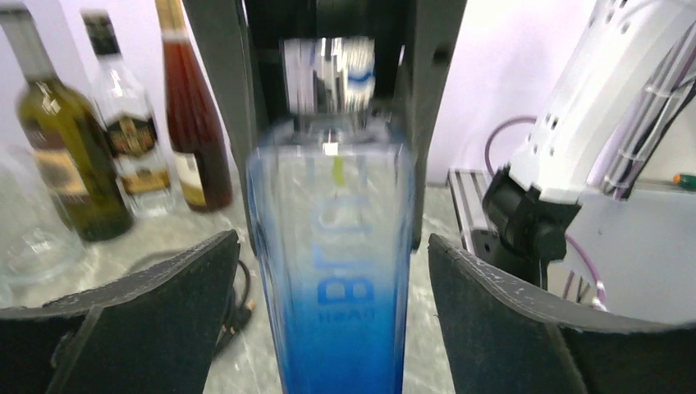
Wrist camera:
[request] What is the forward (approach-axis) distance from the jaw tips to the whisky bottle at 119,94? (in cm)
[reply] Estimated 30.6 centimeters.
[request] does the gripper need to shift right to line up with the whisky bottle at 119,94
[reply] No
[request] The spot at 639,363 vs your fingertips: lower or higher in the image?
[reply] In the image, the spot at 639,363 appears lower than the fingertips.
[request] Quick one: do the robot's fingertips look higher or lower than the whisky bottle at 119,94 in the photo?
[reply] In the photo, the robot's fingertips appear lower than the whisky bottle at 119,94.
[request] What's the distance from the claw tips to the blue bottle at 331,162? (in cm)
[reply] It's 4.3 centimeters.
